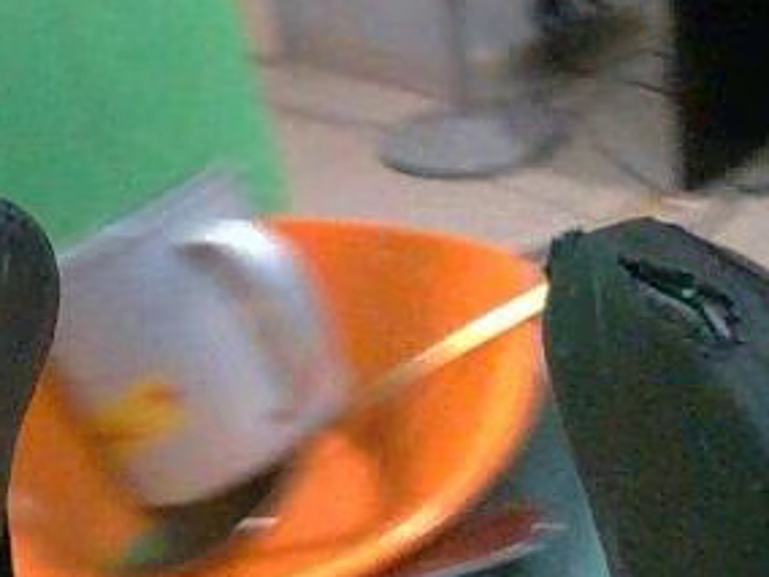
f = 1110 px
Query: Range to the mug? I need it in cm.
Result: I'd estimate 29.5 cm.
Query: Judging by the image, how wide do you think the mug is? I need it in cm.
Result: Looks like 7.3 cm.
